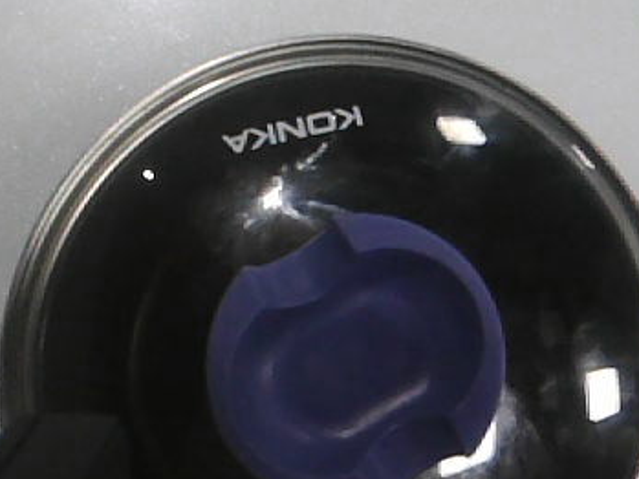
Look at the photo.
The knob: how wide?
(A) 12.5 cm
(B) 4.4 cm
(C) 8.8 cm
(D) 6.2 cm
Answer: D
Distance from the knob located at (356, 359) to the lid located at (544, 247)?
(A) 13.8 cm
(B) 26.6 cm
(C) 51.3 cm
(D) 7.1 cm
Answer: D
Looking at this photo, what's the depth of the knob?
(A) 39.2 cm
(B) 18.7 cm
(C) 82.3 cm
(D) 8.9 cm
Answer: B
